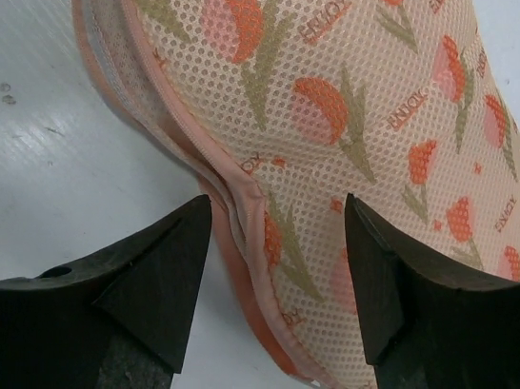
The along-axis distance from the fingertips to the bag located at (308, 66) works out to 3.4 centimetres.
In this image, the bag located at (308, 66) sits on the gripper's right.
